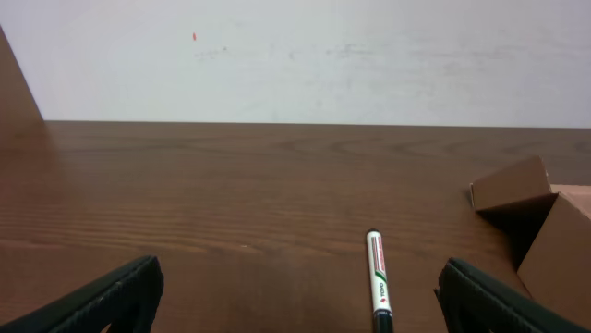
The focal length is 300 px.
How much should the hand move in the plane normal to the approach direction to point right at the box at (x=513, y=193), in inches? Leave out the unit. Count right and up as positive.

(+8.7, -3.4)

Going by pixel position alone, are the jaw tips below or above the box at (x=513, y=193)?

below

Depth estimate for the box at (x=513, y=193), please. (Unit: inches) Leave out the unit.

12.0

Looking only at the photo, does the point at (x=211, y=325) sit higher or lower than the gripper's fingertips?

lower

